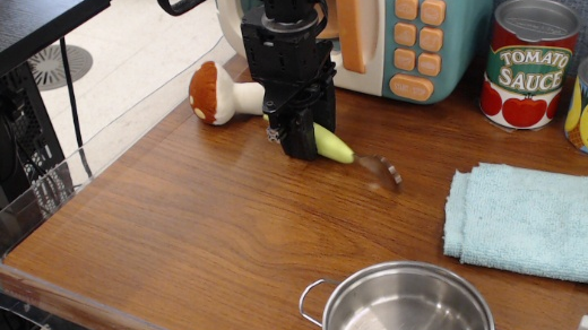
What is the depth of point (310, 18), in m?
0.486
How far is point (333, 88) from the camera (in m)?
0.550
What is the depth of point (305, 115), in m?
0.516
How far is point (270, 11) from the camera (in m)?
0.476
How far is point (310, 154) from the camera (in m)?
0.544
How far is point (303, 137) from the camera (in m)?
0.524
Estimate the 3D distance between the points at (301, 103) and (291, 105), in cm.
1.7
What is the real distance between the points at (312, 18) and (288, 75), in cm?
4.5
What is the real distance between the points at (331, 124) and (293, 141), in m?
0.044
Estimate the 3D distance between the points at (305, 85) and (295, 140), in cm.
4.8
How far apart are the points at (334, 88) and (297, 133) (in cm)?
5.8
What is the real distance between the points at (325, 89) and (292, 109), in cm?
4.4
